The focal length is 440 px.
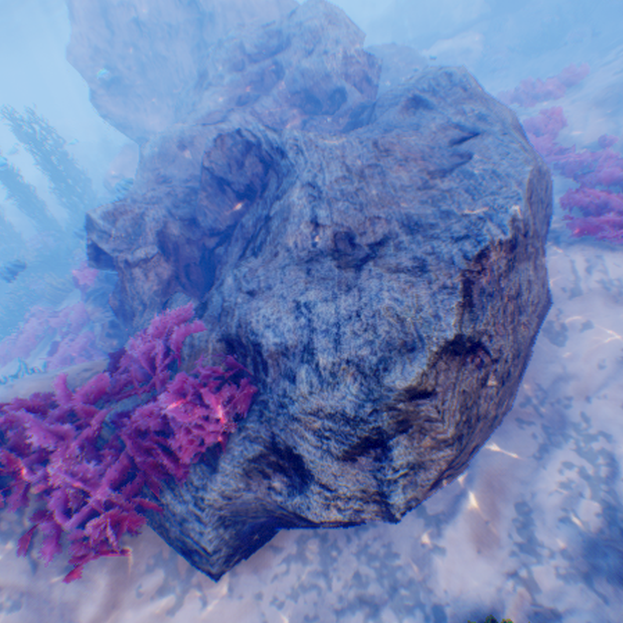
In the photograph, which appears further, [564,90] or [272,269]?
[564,90]

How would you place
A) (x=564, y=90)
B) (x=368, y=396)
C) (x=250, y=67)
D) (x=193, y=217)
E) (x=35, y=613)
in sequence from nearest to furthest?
(x=368, y=396) → (x=35, y=613) → (x=193, y=217) → (x=250, y=67) → (x=564, y=90)

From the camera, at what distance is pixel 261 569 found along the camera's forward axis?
4.83 meters

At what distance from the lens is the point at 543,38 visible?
22.2 metres

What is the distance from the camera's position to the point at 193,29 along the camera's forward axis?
1809 cm

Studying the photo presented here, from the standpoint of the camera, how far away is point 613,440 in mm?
5488

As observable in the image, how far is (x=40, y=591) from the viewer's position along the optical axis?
15.0ft

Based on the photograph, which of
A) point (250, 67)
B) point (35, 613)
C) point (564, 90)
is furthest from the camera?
point (564, 90)

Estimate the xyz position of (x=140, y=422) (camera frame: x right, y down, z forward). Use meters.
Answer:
(-1.78, 1.17, 4.74)

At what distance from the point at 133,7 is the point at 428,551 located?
21810 millimetres

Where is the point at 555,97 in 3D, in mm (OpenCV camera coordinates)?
(8219, -7164, 14611)

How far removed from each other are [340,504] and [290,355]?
58.9 inches

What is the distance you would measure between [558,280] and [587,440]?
2681 millimetres

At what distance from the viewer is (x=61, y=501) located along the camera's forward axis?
4.73 metres

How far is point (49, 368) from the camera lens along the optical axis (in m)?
12.3

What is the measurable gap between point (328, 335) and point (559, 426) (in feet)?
12.3

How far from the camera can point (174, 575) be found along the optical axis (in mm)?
4724

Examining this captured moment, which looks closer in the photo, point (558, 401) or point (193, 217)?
point (558, 401)

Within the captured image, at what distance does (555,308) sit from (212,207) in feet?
20.5

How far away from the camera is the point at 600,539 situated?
4.66 m

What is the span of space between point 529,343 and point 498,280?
1.53 meters

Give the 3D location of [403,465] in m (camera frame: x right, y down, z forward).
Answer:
(0.86, 1.43, 4.08)
